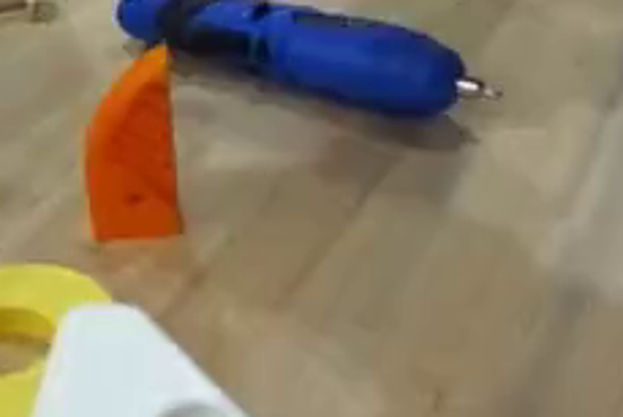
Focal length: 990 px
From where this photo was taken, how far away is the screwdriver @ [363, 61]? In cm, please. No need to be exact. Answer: 51 centimeters
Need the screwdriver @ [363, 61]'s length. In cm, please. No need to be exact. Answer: 22 centimeters
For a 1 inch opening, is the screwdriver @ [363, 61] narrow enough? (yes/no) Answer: no
